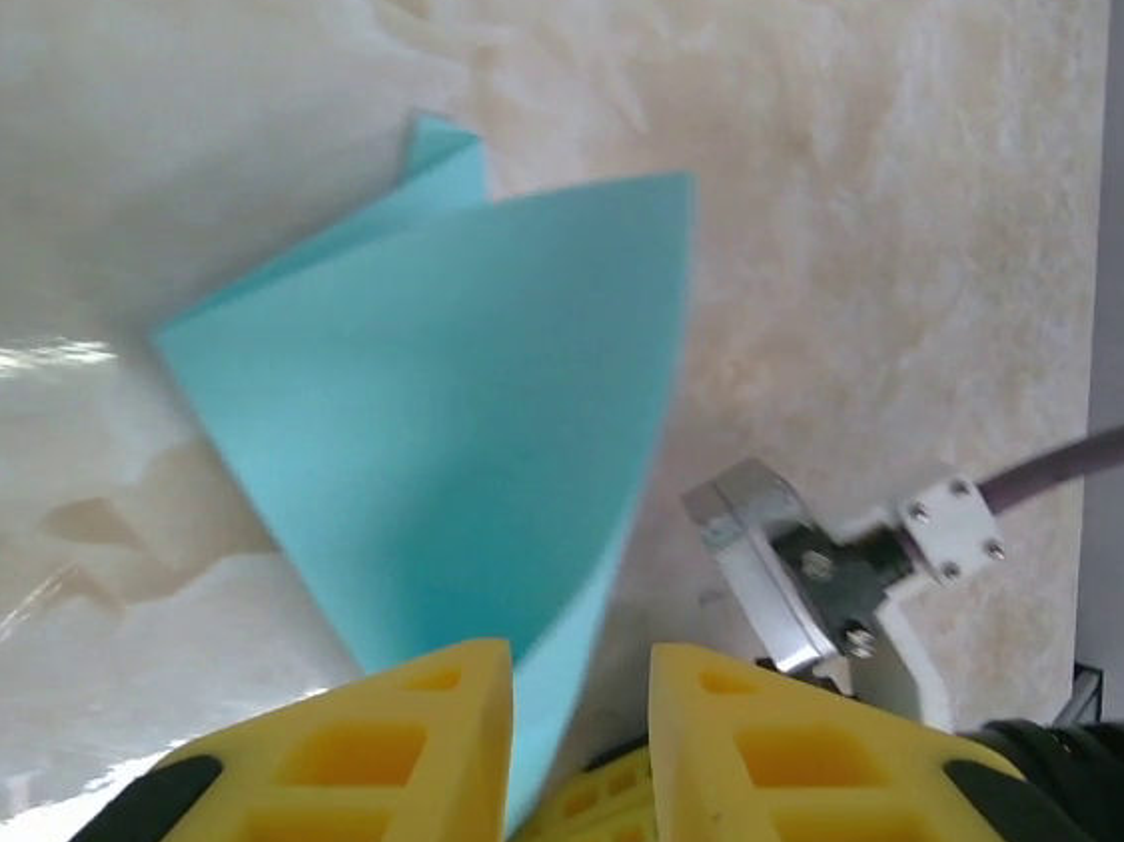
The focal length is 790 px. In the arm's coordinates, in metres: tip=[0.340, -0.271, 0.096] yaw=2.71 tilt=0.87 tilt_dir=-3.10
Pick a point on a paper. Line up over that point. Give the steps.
Paper: at (432, 390)
Going straight down, the gripper lands at: (288, 548)
Error right in the image ≈ 0.012 m
Error up in the image ≈ 0.031 m
Image right, in the arm's axes = (cos(yaw), sin(yaw)) = (cos(2.71), sin(2.71)) = (-0.908, 0.418)
Image up, in the arm's axes = (-sin(yaw), cos(yaw)) = (-0.418, -0.908)
Move = error right × image right + error up × image up = 0.012 × (-0.908, 0.418) + 0.031 × (-0.418, -0.908) = (-0.024, -0.023) m
Goal = tip + move = (0.340, -0.271) + (-0.024, -0.023) = (0.316, -0.294) m
Length of the move = √((-0.024)² + (-0.023)²) = 0.033 m
Lined up already (within 0.02 m)? 0.033 ≥ 0.02, so no
